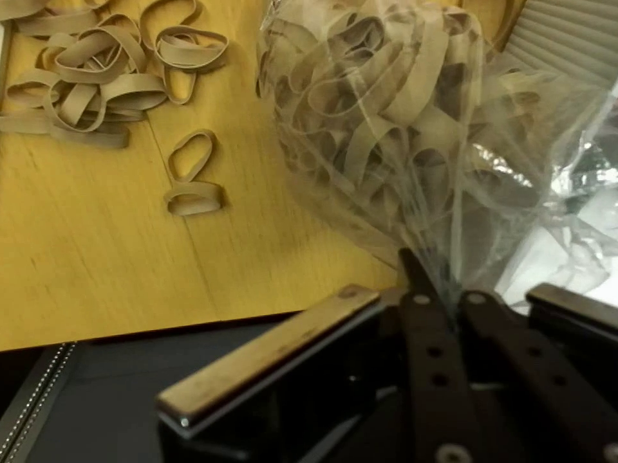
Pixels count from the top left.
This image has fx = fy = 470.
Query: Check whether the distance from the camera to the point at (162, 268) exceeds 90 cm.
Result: No
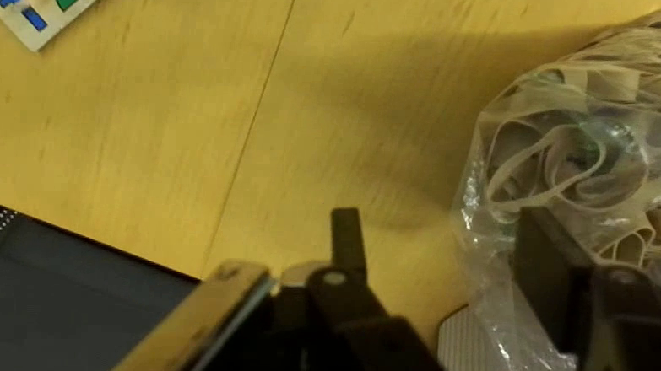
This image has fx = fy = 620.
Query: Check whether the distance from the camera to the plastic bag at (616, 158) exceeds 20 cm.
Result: Yes
